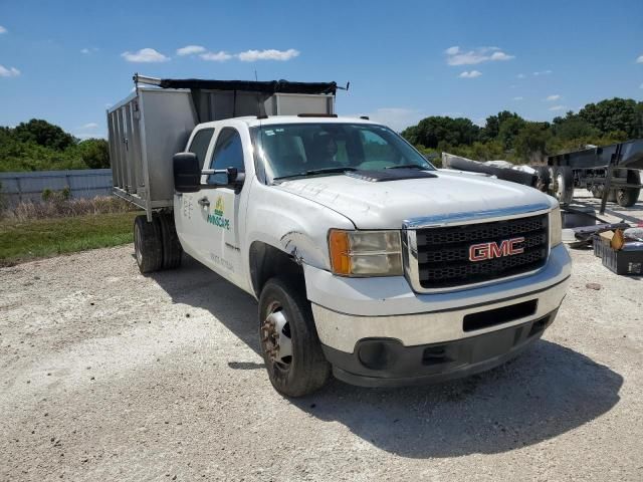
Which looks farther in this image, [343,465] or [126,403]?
[126,403]

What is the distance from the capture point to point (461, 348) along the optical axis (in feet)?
10.0

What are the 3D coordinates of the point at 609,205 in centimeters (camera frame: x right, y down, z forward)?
(798, -99, 1433)

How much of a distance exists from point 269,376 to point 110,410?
1168mm

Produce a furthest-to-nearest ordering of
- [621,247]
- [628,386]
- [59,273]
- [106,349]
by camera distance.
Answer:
[59,273] > [621,247] > [106,349] > [628,386]

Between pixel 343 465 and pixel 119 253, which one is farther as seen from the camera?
pixel 119 253

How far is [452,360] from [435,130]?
62.5m

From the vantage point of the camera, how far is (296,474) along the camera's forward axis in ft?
9.49

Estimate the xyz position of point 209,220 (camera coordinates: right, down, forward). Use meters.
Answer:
(-1.11, -0.20, 5.14)

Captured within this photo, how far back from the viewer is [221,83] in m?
6.92

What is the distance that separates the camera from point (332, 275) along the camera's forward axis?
3.05 meters

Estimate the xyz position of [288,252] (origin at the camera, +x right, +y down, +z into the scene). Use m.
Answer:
(-0.22, 0.08, 3.41)

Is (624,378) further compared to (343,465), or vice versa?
(624,378)

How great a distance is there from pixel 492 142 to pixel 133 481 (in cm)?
4852

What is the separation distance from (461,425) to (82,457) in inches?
93.0

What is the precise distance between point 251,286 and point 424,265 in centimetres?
180

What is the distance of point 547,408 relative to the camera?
3.44m

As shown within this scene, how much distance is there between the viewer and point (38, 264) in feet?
30.3

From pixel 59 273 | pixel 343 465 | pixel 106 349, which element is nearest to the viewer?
pixel 343 465

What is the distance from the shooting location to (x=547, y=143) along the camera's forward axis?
126ft

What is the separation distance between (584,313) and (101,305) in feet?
18.1

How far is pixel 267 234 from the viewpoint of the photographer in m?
3.75

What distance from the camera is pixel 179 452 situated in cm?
316
